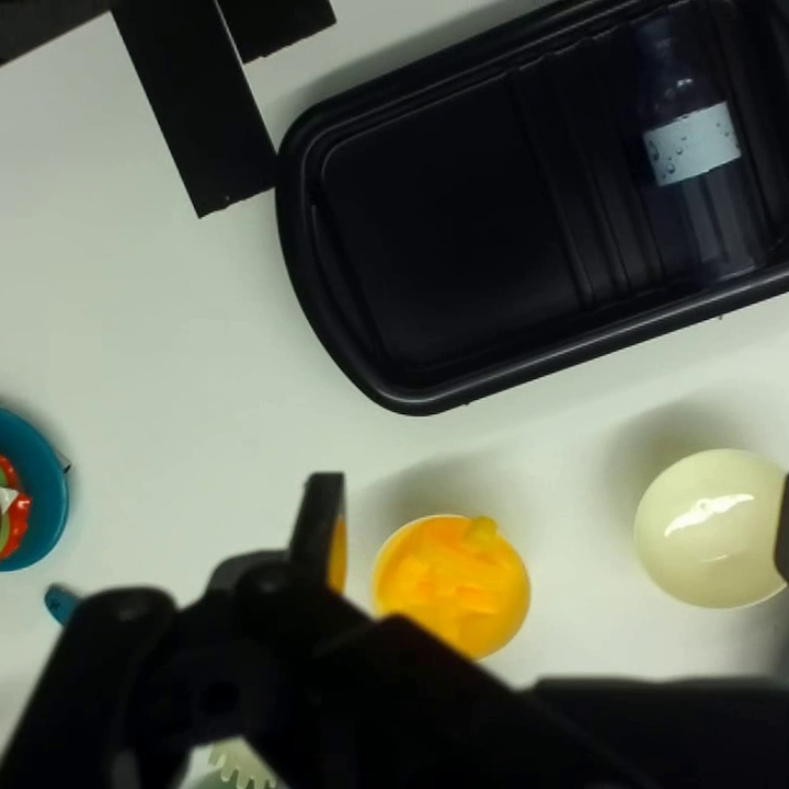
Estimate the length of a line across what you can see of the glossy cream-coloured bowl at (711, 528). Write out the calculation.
Actual span ≈ 8.0 cm
Edges: (710, 449), (710, 608)
Span in pixels = 608 - 449 = 159 px
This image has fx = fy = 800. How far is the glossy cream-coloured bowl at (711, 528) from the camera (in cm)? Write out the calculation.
Distance from the camera = focal length * actual span / span in pixels = 800 * 8.0 / 159 = 40.3 cm
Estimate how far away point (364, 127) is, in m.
0.380
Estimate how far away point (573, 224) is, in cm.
38.8
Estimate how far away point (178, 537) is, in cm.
45.0
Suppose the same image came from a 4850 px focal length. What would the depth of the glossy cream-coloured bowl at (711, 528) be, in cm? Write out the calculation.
Distance from the camera = focal length * actual span / span in pixels = 4850 * 8.0 / 159 = 244.0 cm
